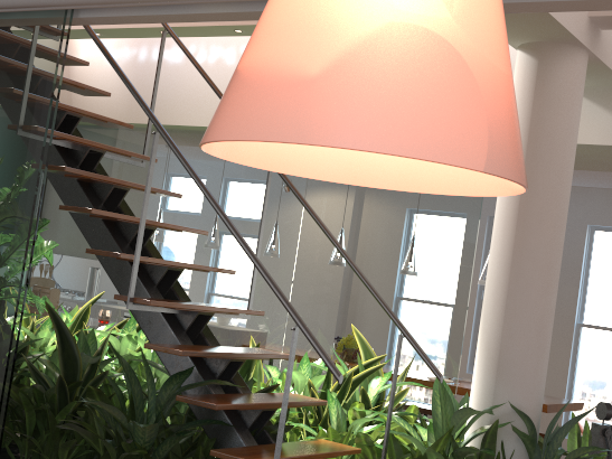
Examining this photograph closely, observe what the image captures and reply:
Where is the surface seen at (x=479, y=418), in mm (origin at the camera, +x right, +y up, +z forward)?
(773, -839, 4414)

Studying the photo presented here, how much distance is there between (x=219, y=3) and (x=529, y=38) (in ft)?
5.11

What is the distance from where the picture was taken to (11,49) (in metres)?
4.15

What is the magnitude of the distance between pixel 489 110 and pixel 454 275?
4712 mm

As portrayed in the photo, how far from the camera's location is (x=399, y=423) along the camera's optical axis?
14.3 feet

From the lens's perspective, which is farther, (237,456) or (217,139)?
(237,456)

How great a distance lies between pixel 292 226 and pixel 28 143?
8.21 ft

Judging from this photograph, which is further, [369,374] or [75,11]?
[369,374]

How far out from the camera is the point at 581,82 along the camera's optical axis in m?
4.49

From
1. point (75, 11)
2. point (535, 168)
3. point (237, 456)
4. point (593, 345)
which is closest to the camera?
point (237, 456)

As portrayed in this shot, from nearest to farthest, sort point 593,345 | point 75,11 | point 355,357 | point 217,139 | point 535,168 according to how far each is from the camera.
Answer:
point 217,139
point 75,11
point 535,168
point 355,357
point 593,345

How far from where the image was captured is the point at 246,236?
6457 mm

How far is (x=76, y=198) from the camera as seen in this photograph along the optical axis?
4.54 metres

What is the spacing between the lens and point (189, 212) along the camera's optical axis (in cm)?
675

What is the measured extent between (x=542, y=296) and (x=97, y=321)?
3.71 meters

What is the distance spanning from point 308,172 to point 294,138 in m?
0.33

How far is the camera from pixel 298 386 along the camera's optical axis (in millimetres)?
5208

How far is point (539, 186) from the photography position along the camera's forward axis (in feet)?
14.5

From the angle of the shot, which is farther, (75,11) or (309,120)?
(75,11)

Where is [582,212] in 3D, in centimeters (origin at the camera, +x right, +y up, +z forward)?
(279, 18, 995)

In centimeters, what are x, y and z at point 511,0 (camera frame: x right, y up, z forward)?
(62, 69, 299)

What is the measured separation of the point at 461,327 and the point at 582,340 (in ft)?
15.6

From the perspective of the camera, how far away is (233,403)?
374 centimetres
